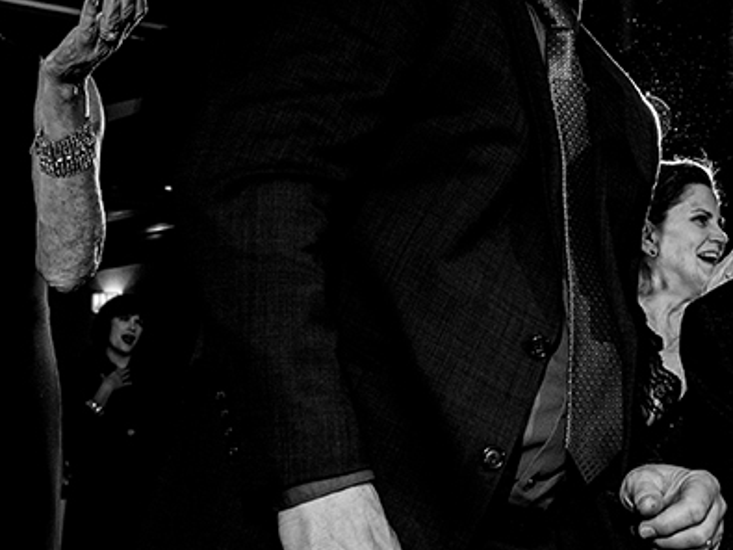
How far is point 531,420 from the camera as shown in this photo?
1381 millimetres

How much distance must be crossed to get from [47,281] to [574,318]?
67 cm

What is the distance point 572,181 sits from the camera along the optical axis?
4.88 feet

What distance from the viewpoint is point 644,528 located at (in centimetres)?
144

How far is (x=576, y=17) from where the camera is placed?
157 centimetres

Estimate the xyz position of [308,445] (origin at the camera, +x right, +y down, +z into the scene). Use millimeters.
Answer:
(-44, 131, 1175)

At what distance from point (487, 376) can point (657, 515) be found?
0.87 ft

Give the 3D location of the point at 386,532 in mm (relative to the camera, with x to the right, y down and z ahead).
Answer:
(16, 201, 1183)

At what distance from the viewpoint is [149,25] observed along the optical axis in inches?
336

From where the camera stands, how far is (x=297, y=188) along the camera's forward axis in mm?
1239

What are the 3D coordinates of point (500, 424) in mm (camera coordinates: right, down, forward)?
(115, 128, 1296)

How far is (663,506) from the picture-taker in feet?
4.73

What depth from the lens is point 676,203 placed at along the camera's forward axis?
4.10 meters

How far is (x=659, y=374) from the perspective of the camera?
9.15 ft
